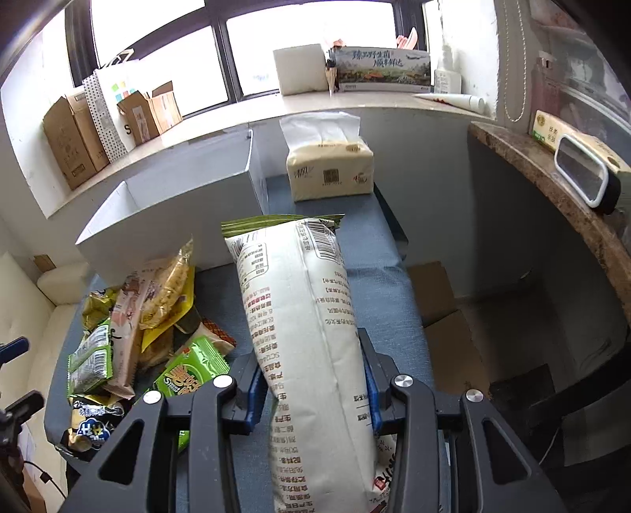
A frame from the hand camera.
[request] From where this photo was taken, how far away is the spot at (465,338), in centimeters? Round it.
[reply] 58 cm.
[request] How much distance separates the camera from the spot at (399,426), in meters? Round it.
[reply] 0.06 m.
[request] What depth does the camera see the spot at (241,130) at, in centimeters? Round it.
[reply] 41 cm.
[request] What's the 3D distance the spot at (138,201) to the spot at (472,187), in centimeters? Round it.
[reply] 78 cm.
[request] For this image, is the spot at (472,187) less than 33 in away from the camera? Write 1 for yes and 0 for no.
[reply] 1
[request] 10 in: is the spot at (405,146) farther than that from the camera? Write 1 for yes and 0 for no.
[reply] 1
